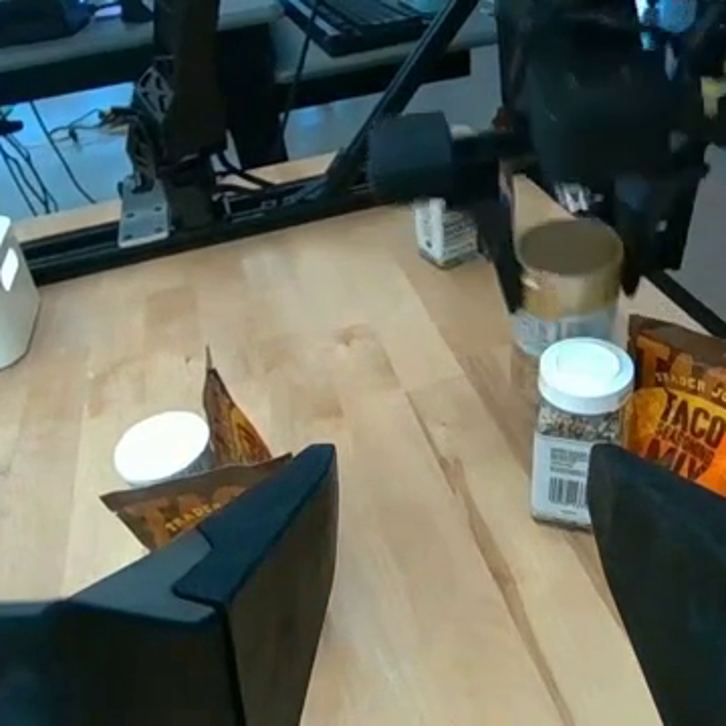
A vertical line starts at the photo's centre and slides sideways. To reach a side edge without ever crossing the round white lid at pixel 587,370, which way should it slide, left or right? Left
In a frame centered on the round white lid with image x pointing right, is the x coordinate of the packet at pixel 712,386 positive or negative? Positive
